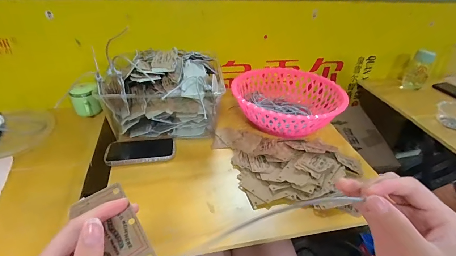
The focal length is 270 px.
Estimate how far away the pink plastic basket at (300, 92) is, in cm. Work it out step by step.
Edges: (231, 83), (346, 108)
Real span ≈ 33.9 cm
Span in the image = sqrt((346 - 231)^2 + (108 - 83)^2) = 118 px
Distance from the camera = focal length * real span / span in the image = 270 * 33.9 / 118 = 77.6 cm
